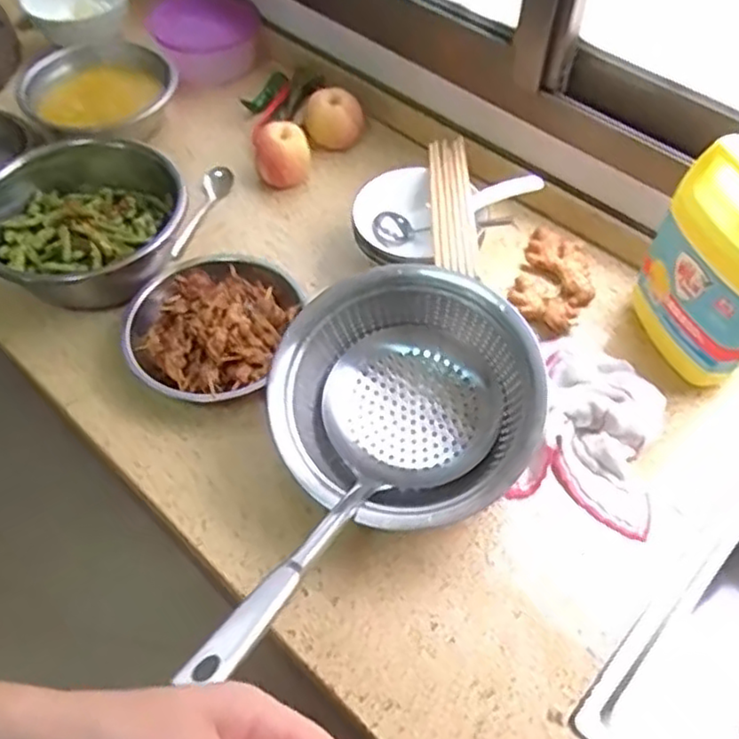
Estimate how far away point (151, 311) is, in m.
0.73
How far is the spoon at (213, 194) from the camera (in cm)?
89.8
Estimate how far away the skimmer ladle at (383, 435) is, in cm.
59.0
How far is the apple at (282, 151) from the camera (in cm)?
91.2
